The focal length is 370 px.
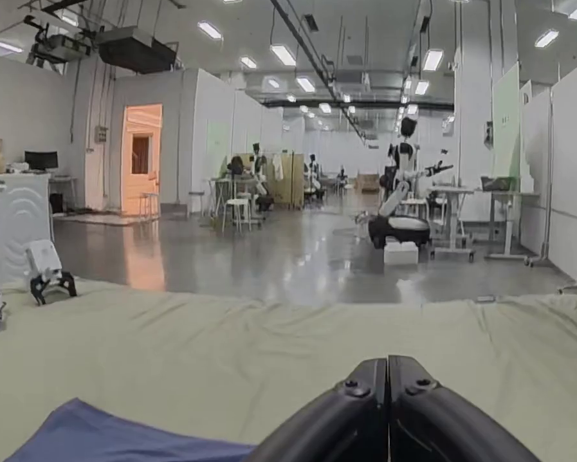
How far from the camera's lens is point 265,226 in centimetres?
589.7

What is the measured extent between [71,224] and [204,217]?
2597mm

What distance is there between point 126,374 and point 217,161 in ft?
23.626

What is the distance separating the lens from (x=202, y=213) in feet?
23.843

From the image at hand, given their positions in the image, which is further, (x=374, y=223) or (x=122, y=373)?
(x=374, y=223)

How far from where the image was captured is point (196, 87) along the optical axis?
22.580 ft

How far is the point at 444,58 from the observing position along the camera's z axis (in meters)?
6.203

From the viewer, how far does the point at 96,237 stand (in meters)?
5.075

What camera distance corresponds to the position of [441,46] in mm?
5976

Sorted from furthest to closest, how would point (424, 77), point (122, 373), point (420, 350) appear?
point (424, 77), point (420, 350), point (122, 373)

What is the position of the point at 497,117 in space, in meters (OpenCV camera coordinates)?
(2.481, -1.387, 3.758)

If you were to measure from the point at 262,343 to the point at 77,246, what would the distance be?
468.5cm

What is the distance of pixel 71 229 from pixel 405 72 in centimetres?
695.4

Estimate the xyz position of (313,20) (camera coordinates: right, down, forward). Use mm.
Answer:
(331, -4646, 7314)

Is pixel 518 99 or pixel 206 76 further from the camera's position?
pixel 206 76

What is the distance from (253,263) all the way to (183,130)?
171.78 inches

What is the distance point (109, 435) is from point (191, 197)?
6.922 m

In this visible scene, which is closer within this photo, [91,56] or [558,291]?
[558,291]

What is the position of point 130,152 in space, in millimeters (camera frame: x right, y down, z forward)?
(-3455, -1563, 7454)

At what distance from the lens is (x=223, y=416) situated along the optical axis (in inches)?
20.97

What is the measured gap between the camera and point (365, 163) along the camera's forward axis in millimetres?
7164

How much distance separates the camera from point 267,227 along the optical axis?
5890 millimetres

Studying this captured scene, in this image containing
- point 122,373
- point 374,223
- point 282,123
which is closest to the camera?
point 122,373
